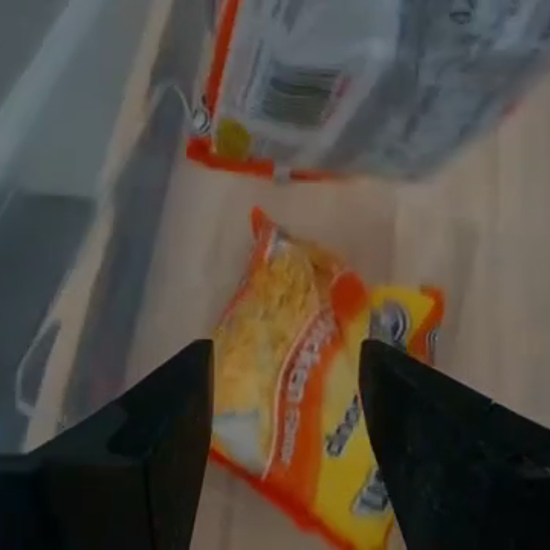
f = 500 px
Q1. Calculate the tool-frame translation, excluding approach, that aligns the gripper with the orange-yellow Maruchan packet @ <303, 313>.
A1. 0.010 meters right and 0.022 meters down

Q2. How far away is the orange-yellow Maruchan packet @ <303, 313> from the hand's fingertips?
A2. roughly 0.083 meters

